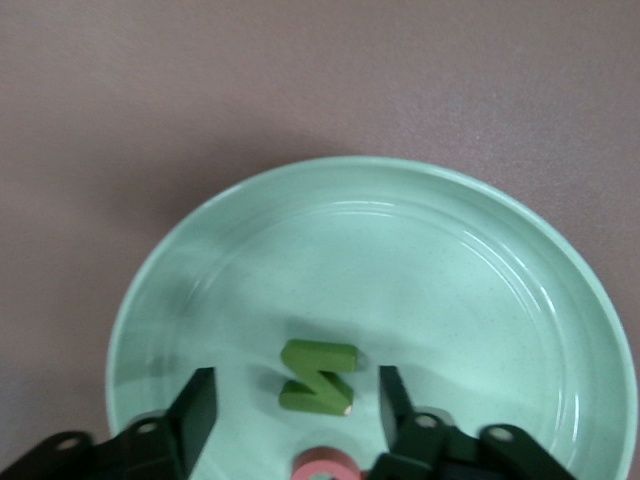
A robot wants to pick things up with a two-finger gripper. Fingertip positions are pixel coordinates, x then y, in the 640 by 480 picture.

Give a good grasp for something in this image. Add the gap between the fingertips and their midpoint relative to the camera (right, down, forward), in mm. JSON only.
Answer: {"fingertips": [[258, 370], [380, 380]], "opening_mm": 53, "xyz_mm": [-2, 58, 166]}

